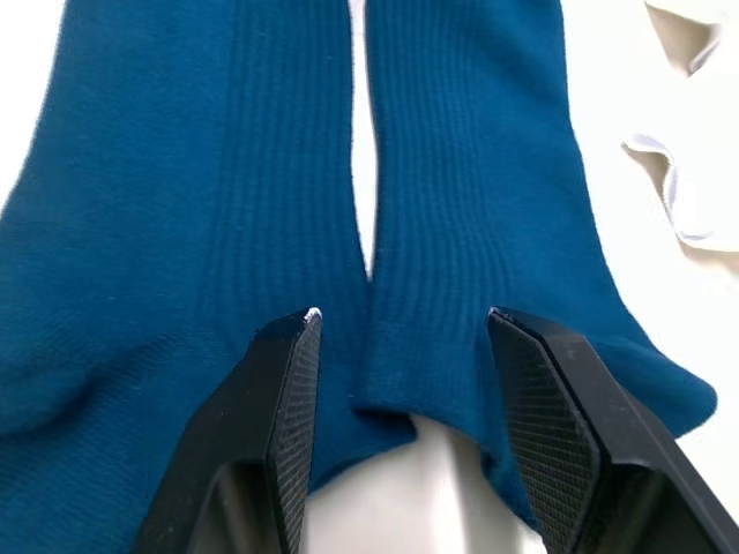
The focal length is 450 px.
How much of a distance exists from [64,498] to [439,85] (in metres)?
0.138

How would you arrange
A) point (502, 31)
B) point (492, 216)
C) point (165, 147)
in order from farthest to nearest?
1. point (502, 31)
2. point (492, 216)
3. point (165, 147)

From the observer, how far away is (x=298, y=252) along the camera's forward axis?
106 mm

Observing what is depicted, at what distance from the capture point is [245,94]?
0.117 m

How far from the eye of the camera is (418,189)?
0.123 m

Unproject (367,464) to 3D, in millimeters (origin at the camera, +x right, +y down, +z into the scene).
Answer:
(0, 40, 96)

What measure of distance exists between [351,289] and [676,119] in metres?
0.163

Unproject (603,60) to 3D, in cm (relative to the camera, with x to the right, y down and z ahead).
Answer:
(9.9, -9.1, 18.7)

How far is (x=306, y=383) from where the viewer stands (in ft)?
0.252

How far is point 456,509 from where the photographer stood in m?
0.100

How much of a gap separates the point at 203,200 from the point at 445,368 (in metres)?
0.066

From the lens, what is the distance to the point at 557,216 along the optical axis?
14.0 cm

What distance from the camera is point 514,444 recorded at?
0.272ft

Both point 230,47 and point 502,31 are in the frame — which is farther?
point 502,31

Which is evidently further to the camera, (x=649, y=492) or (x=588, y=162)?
(x=588, y=162)

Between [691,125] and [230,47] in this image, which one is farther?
[691,125]

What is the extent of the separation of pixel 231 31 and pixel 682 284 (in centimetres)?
16.7

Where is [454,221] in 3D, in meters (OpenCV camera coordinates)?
(0.023, -0.015, 0.122)

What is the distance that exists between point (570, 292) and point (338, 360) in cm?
6.9

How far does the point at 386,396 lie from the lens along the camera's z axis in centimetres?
9.3

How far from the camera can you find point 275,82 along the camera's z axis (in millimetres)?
121

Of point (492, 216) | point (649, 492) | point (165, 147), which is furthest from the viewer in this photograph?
point (492, 216)

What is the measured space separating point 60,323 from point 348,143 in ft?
0.260
